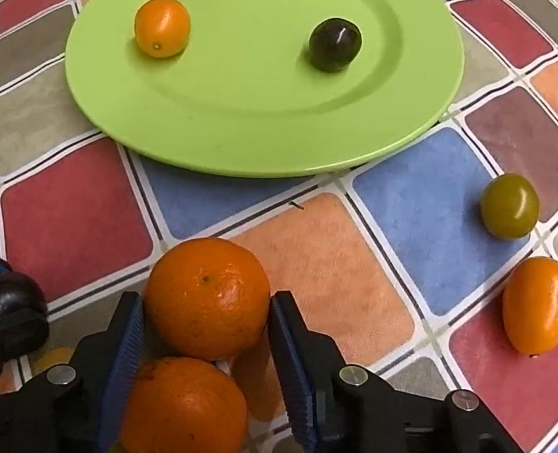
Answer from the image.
> Is the spot at 34,206 in front of the spot at 67,107, as seen from the camera?
Yep.
> How far away from the viewer does the spot at 164,20 sit?
About 16.9 cm.
> What's the depth of the spot at 474,268 in this frame?
About 15.0 cm.
> Looking at this photo, what's the depth of the spot at 123,157?
About 16.8 cm.
> Give me the depth of the spot at 341,62.
About 17.7 cm.
